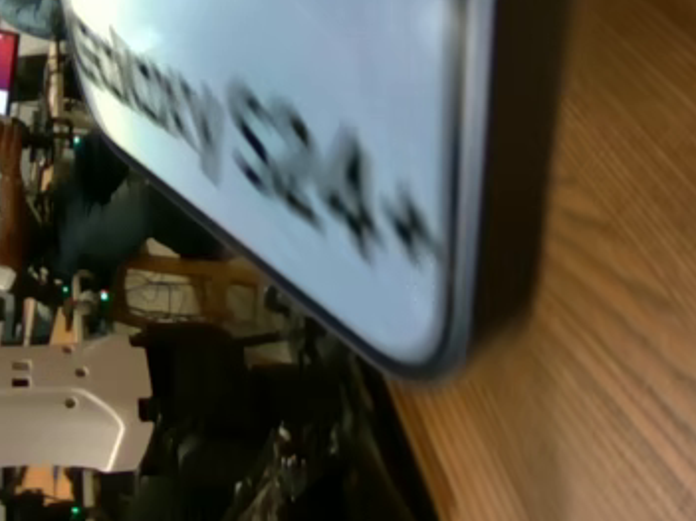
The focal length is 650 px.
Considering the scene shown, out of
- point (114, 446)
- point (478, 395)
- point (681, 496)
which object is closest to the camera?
point (681, 496)

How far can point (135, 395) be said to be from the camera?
1.164 feet

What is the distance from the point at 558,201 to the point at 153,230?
1753mm

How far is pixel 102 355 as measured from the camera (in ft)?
1.190

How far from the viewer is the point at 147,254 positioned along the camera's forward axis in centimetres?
205.0

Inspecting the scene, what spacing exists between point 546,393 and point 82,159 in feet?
6.534

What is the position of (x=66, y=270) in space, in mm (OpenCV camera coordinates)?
(-822, 28, 1857)

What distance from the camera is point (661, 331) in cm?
28.5

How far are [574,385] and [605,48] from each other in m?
0.168

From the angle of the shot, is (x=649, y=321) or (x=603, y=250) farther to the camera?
(x=603, y=250)

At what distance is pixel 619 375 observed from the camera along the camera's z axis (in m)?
0.302

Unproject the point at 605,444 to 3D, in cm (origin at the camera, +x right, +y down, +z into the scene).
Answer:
(12.0, 8.6, 30.6)

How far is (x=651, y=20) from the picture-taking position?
0.296 m

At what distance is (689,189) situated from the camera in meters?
0.278

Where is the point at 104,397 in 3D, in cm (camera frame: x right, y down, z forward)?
(-13.1, 7.3, 34.5)

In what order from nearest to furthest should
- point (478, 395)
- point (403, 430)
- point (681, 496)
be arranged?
point (681, 496)
point (478, 395)
point (403, 430)

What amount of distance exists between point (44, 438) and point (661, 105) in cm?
34.8

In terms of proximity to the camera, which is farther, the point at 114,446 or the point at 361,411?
the point at 361,411

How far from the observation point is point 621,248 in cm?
30.5

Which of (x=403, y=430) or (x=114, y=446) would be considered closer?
(x=114, y=446)

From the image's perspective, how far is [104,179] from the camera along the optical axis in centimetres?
200.7

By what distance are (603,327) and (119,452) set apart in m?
0.265

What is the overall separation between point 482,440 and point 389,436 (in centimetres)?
8.3
